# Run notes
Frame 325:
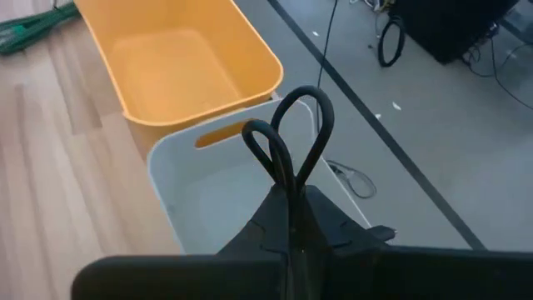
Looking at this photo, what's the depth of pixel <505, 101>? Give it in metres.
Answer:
The depth is 1.89 m.
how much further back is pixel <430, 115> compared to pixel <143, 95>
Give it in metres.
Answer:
About 1.36 m further away.
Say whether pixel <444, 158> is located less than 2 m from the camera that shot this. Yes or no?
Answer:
Yes.
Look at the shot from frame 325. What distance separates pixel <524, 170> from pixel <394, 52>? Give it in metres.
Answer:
Close to 1.07 m.
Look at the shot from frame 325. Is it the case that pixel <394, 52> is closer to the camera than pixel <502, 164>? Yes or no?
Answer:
No.
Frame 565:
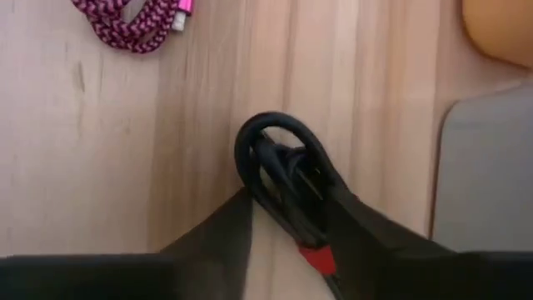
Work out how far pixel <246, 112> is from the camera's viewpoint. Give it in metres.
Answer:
0.10 m.
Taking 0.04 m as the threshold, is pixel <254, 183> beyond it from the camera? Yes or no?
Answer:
Yes.
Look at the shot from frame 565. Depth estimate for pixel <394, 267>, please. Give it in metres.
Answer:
It's roughly 0.06 m from the lens.
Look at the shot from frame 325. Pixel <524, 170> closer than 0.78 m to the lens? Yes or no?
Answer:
No.
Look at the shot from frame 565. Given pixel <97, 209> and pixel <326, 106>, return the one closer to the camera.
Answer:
Pretty sure it's pixel <97, 209>.
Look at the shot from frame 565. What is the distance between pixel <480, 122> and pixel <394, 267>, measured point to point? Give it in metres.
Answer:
Close to 0.11 m.
